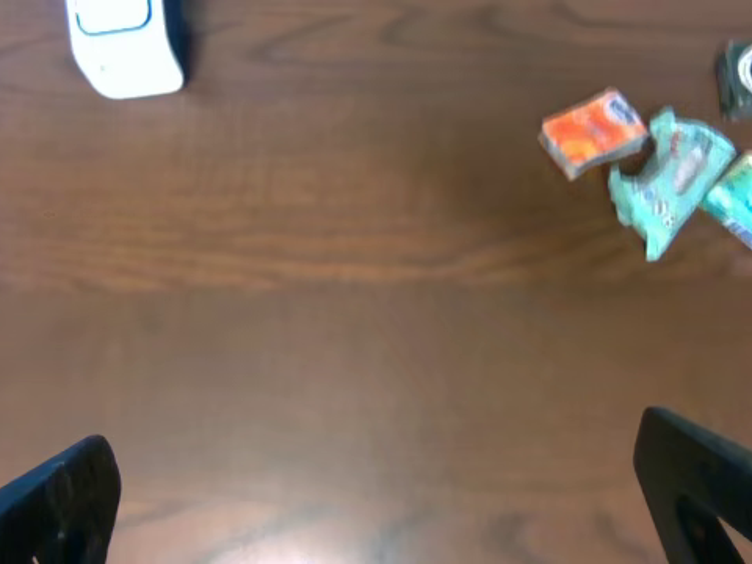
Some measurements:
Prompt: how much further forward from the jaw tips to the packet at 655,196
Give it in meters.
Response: 0.326

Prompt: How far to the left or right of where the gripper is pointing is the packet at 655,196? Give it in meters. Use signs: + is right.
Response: 0.234

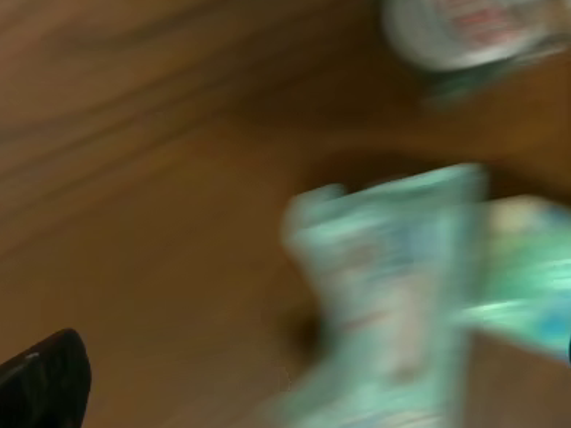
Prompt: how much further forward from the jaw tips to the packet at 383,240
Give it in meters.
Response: 0.088

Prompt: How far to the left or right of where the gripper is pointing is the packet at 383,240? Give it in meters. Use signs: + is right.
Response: 0.026

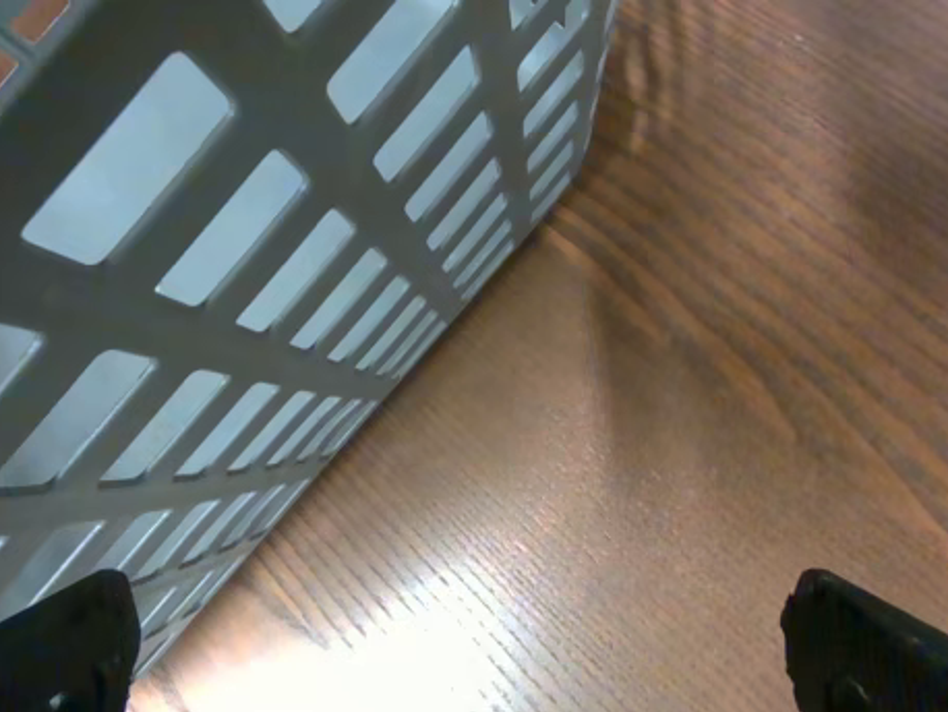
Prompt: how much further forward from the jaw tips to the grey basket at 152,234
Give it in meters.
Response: 0.010

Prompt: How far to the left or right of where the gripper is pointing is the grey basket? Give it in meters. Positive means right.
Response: -0.036

